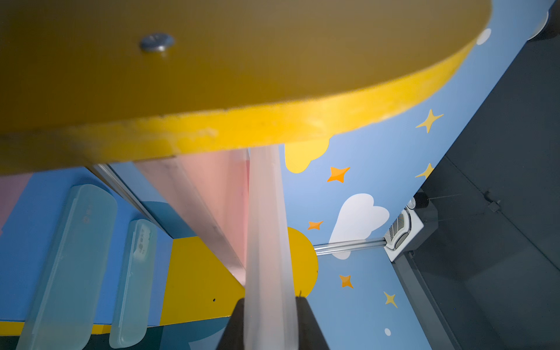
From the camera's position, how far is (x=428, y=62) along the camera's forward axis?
0.173ft

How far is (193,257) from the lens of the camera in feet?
1.731

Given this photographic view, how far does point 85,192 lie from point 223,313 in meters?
0.358

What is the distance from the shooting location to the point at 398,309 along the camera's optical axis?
74.7 centimetres

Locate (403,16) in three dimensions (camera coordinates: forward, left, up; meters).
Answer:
(0.063, -0.041, 0.052)

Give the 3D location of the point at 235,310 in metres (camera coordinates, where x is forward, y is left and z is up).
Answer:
(0.083, 0.017, -0.047)

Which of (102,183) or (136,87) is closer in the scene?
(136,87)

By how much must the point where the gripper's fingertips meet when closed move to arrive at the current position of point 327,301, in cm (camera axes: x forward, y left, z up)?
(68.1, -20.5, -36.1)

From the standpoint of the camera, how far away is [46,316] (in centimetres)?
22.4

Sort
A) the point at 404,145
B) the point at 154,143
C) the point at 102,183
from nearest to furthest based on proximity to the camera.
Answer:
1. the point at 154,143
2. the point at 102,183
3. the point at 404,145

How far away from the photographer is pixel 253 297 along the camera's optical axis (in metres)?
0.080

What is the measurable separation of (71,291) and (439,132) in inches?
29.55

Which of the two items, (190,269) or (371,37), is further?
(190,269)

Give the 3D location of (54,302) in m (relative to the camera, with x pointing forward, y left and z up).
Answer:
(0.234, 0.267, -0.125)

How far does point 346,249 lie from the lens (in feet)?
2.910

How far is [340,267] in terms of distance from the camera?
85.3cm

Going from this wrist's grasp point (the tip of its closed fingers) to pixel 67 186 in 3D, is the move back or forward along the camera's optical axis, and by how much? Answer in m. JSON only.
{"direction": "forward", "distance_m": 0.184}

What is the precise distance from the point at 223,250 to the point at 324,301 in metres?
0.796

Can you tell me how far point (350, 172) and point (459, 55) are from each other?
0.522 meters

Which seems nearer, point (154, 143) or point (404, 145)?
point (154, 143)

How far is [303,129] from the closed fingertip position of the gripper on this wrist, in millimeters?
79

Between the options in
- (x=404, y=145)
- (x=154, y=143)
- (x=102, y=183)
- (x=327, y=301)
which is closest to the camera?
(x=154, y=143)

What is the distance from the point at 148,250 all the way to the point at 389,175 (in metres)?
0.652

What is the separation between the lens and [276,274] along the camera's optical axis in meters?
0.085

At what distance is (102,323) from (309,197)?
52.4cm

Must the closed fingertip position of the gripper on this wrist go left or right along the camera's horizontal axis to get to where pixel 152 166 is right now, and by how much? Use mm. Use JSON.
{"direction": "left", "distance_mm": 36}

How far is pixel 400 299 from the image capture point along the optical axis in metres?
0.770
